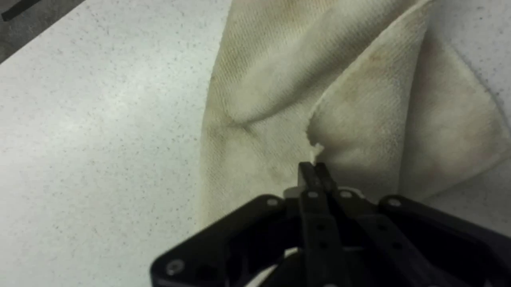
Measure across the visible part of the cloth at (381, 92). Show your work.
Physical size ≈ 16.8 cm
Opposite edges: (204, 113), (479, 82)
Size in pixels = √((479 - 204)² + (113 - 82)²) = 277 px
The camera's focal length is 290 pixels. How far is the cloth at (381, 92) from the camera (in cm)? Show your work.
Depth = focal length × physical size / size in pixels = 290 × 16.8 / 277 = 17.6 cm
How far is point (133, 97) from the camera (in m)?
0.240
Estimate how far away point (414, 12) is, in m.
0.139
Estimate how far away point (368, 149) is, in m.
0.162
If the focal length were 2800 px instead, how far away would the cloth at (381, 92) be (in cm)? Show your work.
Depth = focal length × physical size / size in pixels = 2800 × 16.8 / 277 = 169.8 cm
